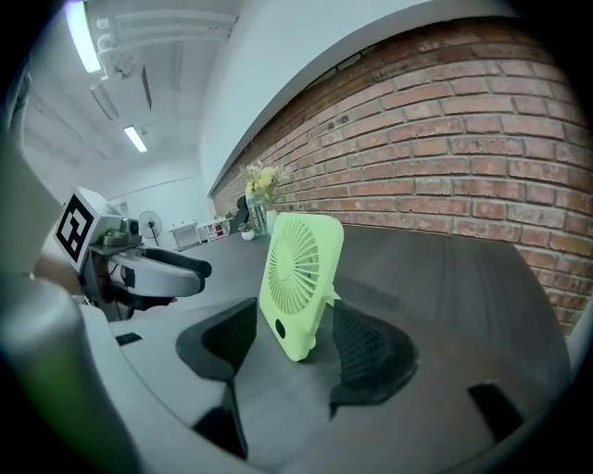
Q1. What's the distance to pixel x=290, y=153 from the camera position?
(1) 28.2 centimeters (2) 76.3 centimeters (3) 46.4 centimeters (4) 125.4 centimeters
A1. 2

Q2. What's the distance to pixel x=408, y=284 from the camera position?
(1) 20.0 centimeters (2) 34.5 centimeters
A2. 1

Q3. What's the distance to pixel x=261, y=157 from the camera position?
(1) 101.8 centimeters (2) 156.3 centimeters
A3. 1

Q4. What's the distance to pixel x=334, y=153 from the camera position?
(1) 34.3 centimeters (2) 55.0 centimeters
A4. 2

